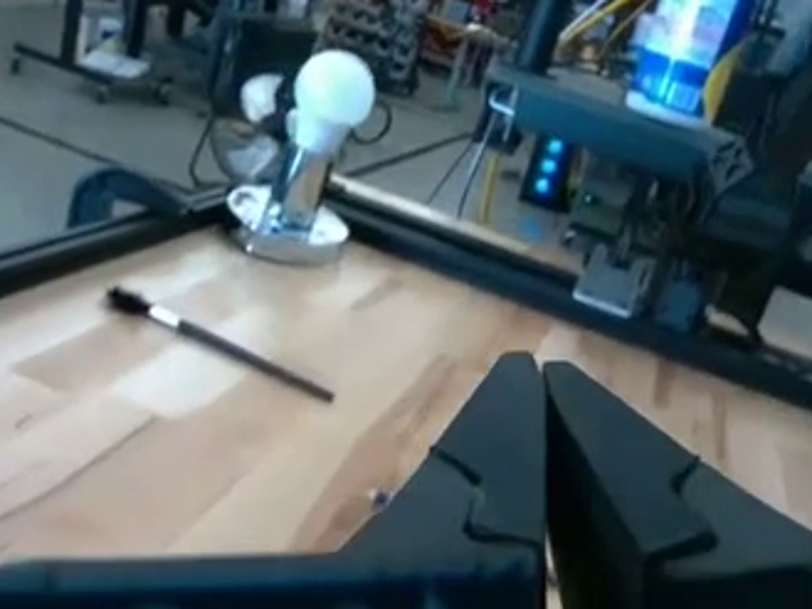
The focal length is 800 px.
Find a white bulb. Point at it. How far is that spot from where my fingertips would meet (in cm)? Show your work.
Where the fingertips would meet: at (550, 393), depth ≈ 11.0 cm
White bulb: at (334, 85), depth ≈ 58.1 cm
Ahead = object depth - fingertip depth = 58.1 - 11.0 = 47.1 cm
Right of the fingertips ≈ -11.3 cm
Down from the fingertips ≈ -14.2 cm
Straight-line distance = √(ahead² + right² + down²) = √(47.1² + (-11.3)² + (-14.2)²) = 50.5 cm
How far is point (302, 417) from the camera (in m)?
0.412
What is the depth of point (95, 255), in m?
0.502
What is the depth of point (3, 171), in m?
2.782
